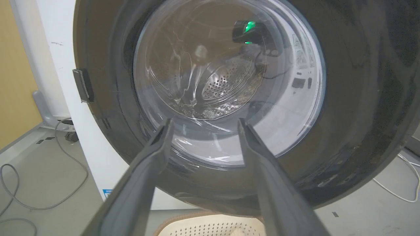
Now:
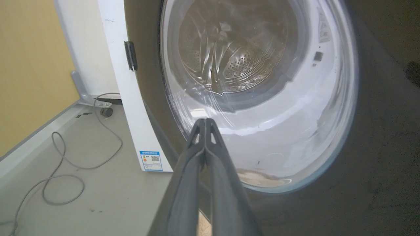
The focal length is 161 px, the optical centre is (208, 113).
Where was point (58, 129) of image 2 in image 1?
[13, 159]
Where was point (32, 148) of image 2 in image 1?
out of view
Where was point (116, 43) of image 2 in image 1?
[65, 70]
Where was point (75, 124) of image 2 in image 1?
[34, 151]
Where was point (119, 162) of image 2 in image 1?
[81, 199]
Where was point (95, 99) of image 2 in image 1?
[60, 122]
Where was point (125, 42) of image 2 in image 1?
[74, 71]
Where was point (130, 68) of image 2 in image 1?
[83, 100]
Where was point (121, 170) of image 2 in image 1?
[82, 210]
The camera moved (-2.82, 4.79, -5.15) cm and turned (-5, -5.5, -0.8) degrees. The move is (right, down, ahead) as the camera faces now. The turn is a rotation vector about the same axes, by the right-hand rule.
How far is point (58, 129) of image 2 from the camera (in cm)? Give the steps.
Same point in image 1: (13, 159)
Lens distortion: too large to triangulate
Estimated depth: about 86.3 cm
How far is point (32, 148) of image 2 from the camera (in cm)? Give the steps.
Same point in image 1: out of view, so can't triangulate
Estimated depth: about 72.6 cm
